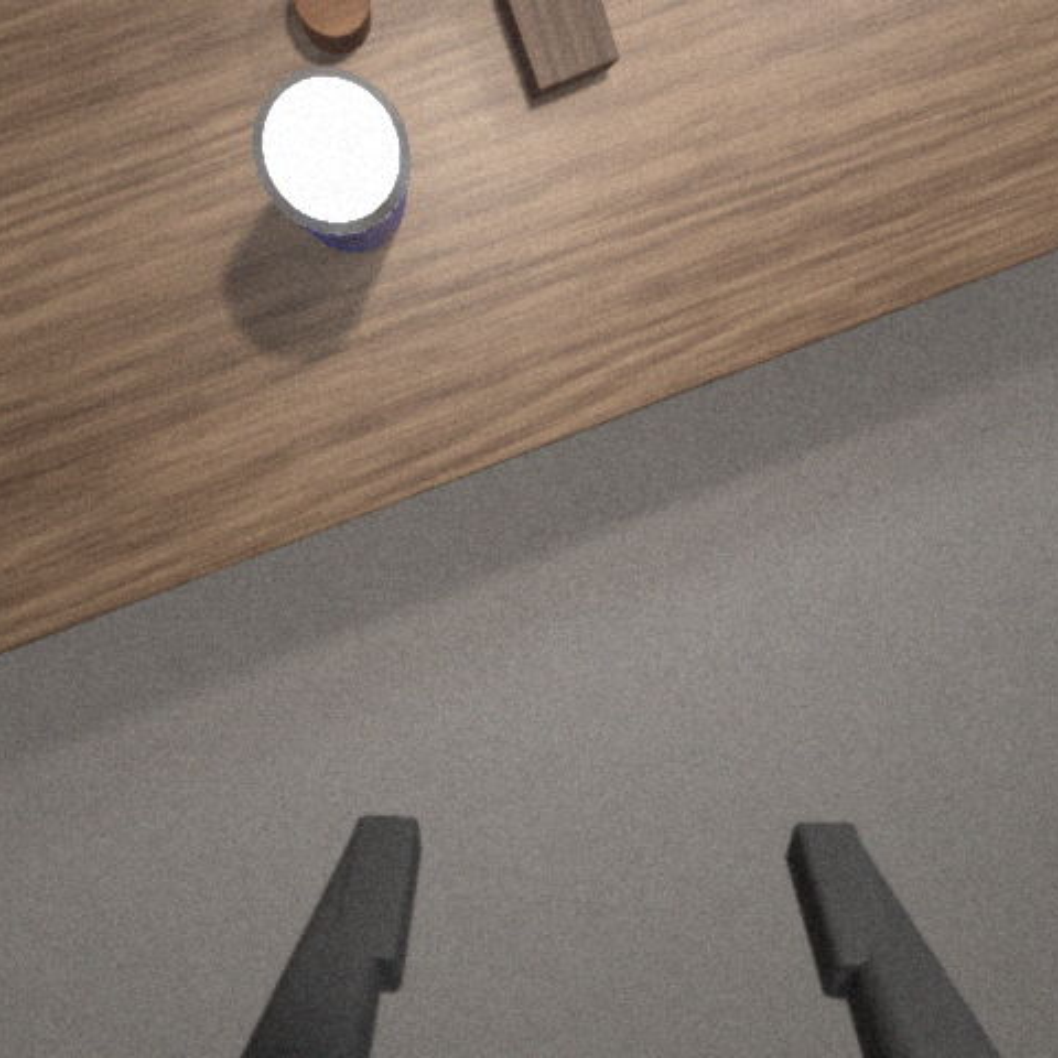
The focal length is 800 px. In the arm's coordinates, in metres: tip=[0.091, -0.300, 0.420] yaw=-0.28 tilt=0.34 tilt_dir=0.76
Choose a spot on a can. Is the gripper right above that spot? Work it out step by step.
Can: pixel (333, 157)
Spot straight below the gripper: (447, 434)
Error right in the picture: about -0.044 m
Error up in the picture: about 0.118 m
Picture right, in the arm's axes = (cos(yaw), sin(yaw)) = (cos(-0.28), sin(-0.28)) = (0.961, -0.276)
Picture up, in the arm's axes = (-sin(yaw), cos(yaw)) = (0.276, 0.961)
Move = error right * picture right + error up * picture up = -0.044 * (0.961, -0.276) + 0.118 * (0.276, 0.961) = (-0.010, 0.126) m
New position = tip + move = (0.091, -0.300) + (-0.010, 0.126) = (0.081, -0.174) m
Distance to move = sqrt((-0.010)^2 + 0.126^2) = 0.126 m
Lined up (within 0.02 m)? 0.126 >= 0.02, so no
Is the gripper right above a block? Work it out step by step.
Block: pixel (558, 40)
Spot straight below the gripper: (447, 434)
Error right in the picture: about 0.054 m
Error up in the picture: about 0.188 m
Picture right, in the arm's axes = (cos(yaw), sin(yaw)) = (cos(-0.28), sin(-0.28)) = (0.961, -0.276)
Picture up, in the arm's axes = (-sin(yaw), cos(yaw)) = (0.276, 0.961)
Move = error right * picture right + error up * picture up = 0.054 * (0.961, -0.276) + 0.188 * (0.276, 0.961) = (0.104, 0.166) m
New position = tip + move = (0.091, -0.300) + (0.104, 0.166) = (0.195, -0.134) m
Distance to move = sqrt(0.104^2 + 0.166^2) = 0.196 m
Lined up (within 0.02 m)? 0.196 >= 0.02, so no
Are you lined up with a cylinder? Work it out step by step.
Cylinder: pixel (336, 23)
Spot straight below the gripper: (447, 434)
Error right in the picture: about -0.047 m
Error up in the picture: about 0.188 m
Picture right, in the arm's axes = (cos(yaw), sin(yaw)) = (cos(-0.28), sin(-0.28)) = (0.961, -0.276)
Picture up, in the arm's axes = (-sin(yaw), cos(yaw)) = (0.276, 0.961)
Move = error right * picture right + error up * picture up = -0.047 * (0.961, -0.276) + 0.188 * (0.276, 0.961) = (0.007, 0.194) m
New position = tip + move = (0.091, -0.300) + (0.007, 0.194) = (0.098, -0.106) m
Distance to move = sqrt(0.007^2 + 0.194^2) = 0.194 m
Lined up (within 0.02 m)? 0.194 >= 0.02, so no
